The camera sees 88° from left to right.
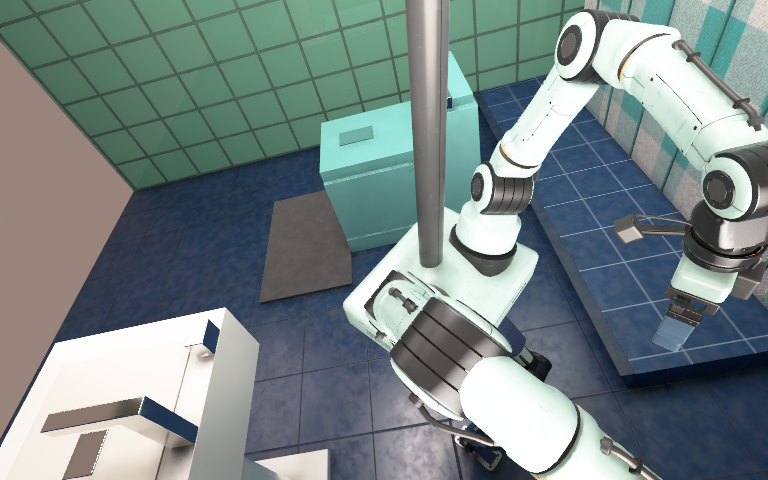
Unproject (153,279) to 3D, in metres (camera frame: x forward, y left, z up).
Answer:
(2.399, 1.390, -0.238)

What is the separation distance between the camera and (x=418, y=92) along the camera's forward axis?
53.3cm

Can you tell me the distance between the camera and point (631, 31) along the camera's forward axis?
0.477 meters

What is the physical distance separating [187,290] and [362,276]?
1038mm

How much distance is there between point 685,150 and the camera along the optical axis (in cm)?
41.7

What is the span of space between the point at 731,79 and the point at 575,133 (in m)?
0.921

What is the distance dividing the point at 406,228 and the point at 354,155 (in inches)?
19.03

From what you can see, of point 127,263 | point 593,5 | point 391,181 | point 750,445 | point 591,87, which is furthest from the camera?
point 127,263

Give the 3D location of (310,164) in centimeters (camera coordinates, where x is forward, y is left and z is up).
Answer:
(285.9, 52.8, 54.2)

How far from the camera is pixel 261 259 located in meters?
2.311

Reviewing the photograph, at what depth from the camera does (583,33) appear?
0.532 m

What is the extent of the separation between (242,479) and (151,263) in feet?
6.226

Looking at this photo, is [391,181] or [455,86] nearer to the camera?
[455,86]

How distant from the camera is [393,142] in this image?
185.6 cm

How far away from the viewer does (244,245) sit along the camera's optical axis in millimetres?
2426

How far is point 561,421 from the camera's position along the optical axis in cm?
30.2

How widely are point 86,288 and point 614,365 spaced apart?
287.5cm

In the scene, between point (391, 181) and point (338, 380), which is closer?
point (338, 380)

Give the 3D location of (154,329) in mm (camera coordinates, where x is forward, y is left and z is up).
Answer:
(919, 530, -207)

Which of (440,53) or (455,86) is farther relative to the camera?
(455,86)

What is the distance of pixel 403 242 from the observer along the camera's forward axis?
980 mm

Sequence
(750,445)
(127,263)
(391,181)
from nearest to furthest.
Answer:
(750,445) → (391,181) → (127,263)

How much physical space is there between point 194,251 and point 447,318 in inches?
97.66
